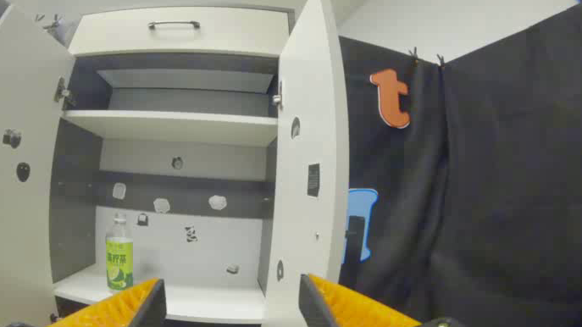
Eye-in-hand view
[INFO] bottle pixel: x=119, y=263
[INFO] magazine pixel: Not in the image.
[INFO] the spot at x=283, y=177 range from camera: 18 inches.
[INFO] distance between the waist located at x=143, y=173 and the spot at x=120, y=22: Can't see any waist.
